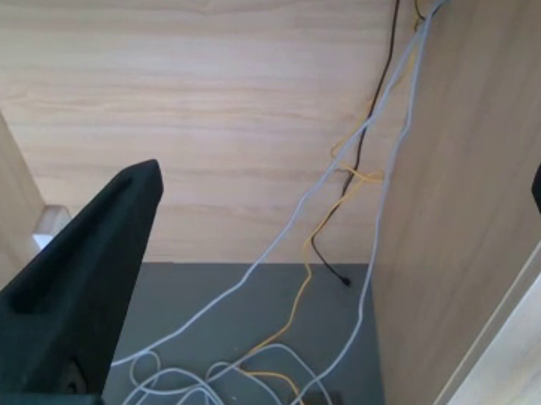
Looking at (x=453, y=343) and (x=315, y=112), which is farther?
(x=315, y=112)

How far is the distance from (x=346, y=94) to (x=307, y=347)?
0.56 metres

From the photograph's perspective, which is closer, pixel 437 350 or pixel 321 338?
pixel 437 350

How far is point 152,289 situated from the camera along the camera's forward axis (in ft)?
3.81

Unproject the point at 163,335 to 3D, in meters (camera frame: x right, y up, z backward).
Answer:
(-0.232, -0.290, -1.097)

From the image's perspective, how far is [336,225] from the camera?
3.562ft

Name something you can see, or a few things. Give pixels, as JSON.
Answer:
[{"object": "loose cables", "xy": [286, 365]}]

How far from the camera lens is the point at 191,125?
908mm

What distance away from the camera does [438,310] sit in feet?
2.24

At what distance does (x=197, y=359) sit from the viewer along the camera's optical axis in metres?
1.07

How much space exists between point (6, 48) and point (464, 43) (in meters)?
0.69

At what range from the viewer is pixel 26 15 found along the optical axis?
0.77 metres

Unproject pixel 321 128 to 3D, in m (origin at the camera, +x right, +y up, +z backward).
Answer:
(0.091, 0.133, -0.894)

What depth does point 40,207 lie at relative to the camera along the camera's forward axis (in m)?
1.05

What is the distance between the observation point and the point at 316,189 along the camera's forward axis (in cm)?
100.6

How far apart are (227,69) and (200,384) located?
2.085 ft

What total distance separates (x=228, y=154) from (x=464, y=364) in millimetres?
564

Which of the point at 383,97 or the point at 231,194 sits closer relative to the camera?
the point at 383,97
